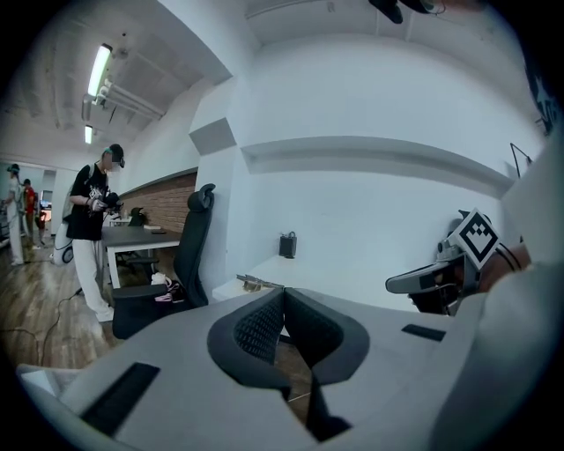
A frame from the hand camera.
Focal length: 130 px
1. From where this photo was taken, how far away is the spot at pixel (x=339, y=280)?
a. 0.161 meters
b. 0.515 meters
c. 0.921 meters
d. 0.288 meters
b
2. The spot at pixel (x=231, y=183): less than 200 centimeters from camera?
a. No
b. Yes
b
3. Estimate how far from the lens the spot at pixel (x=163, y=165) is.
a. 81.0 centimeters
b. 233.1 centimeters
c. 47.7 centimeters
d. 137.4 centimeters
d
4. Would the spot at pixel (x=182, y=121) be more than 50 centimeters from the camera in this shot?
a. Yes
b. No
a
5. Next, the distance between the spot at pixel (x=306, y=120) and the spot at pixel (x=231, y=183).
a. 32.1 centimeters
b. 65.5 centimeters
b
